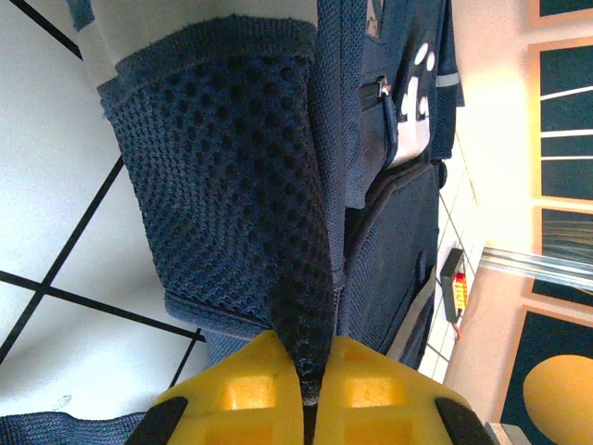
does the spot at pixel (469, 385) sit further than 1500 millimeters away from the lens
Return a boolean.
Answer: false
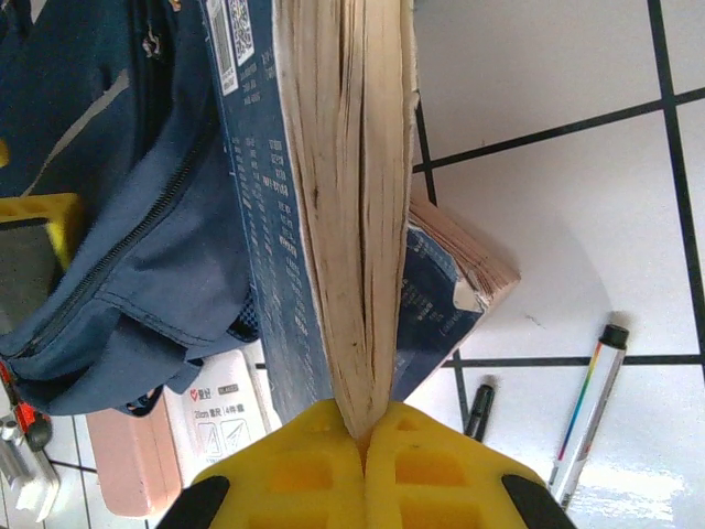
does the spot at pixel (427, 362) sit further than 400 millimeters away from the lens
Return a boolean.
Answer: false
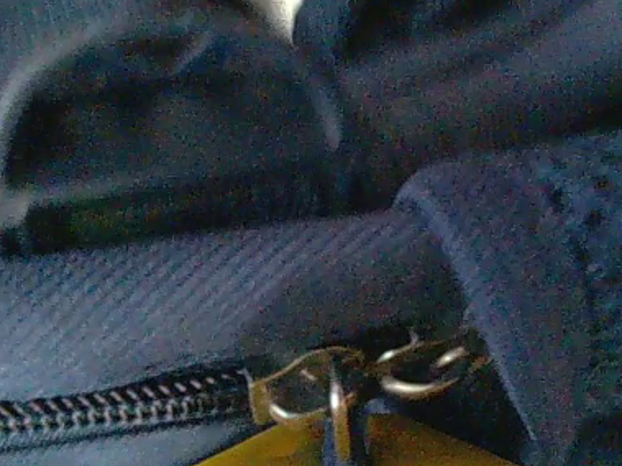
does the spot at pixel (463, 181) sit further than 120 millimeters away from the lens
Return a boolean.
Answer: false
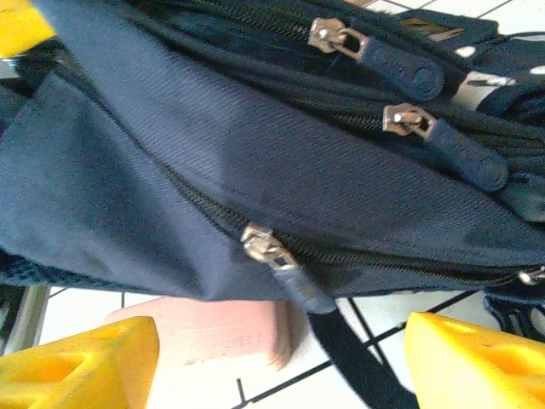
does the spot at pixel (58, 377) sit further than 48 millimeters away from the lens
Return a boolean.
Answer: true
